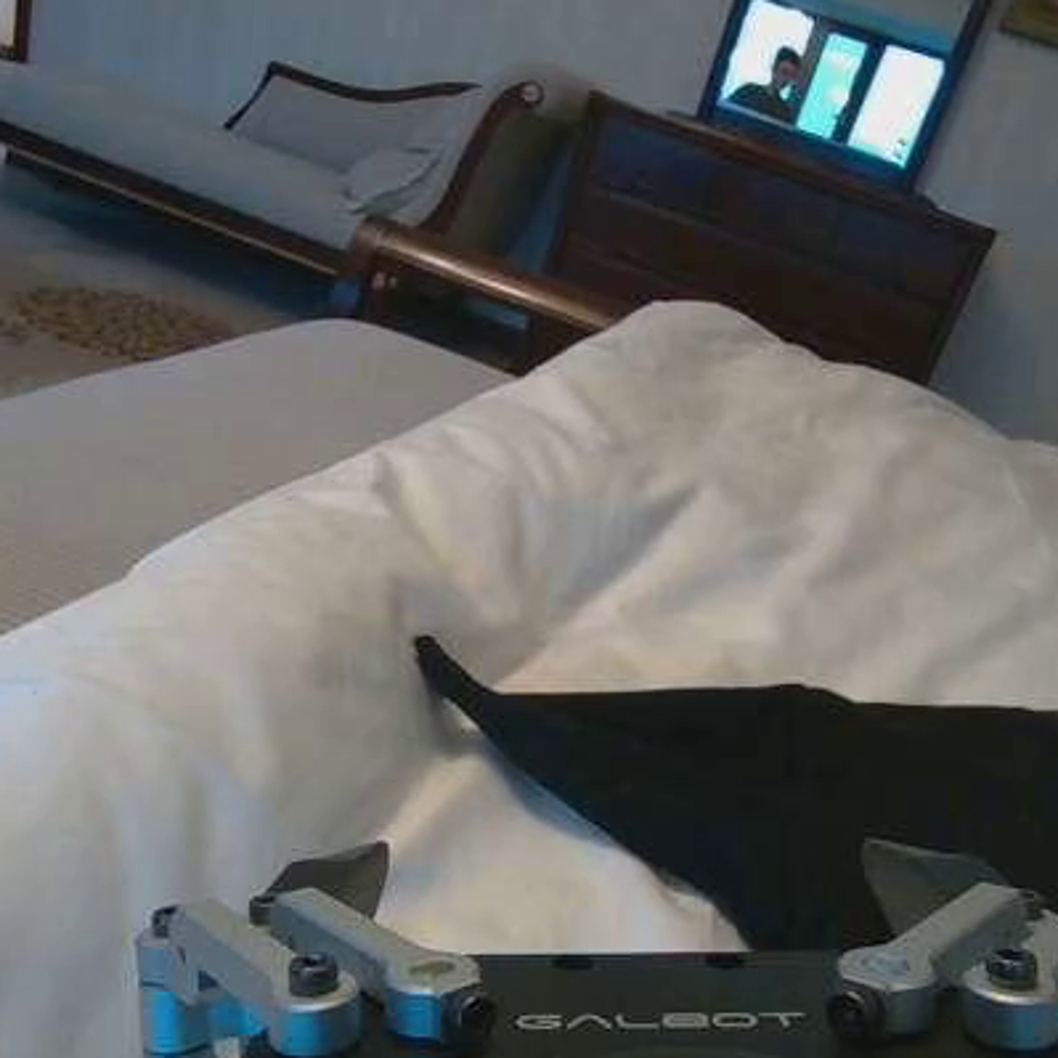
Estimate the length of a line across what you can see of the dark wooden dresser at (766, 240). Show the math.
Real span ≈ 112.6 cm
Opposite edges: (570, 186), (966, 296)
Span in pixels = sqrt((966 - 570)^2 + (296 - 186)^2) = 411 px
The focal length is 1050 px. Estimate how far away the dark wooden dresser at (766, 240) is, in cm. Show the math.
Distance from the camera = focal length * real span / span in pixels = 1050 * 112.6 / 411 = 287.7 cm
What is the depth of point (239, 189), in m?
2.898
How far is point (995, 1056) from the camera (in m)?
0.126
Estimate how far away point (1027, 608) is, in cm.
73.8
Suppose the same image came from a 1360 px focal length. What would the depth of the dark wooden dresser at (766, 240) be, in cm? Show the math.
Distance from the camera = focal length * real span / span in pixels = 1360 * 112.6 / 411 = 372.6 cm
